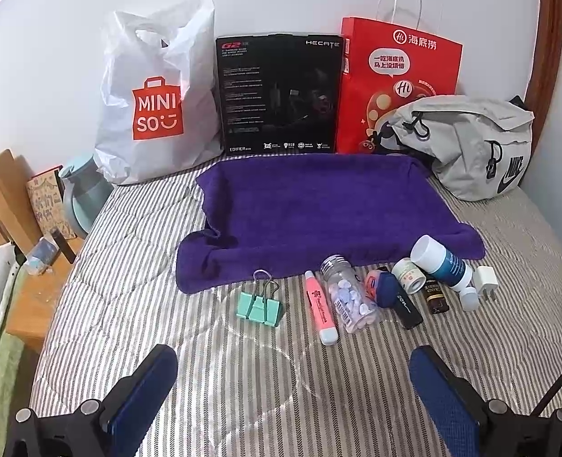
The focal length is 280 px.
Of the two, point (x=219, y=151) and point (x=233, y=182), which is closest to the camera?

Point (x=233, y=182).

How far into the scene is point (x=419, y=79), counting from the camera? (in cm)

40.5cm.

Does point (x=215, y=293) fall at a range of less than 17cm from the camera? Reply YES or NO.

NO.

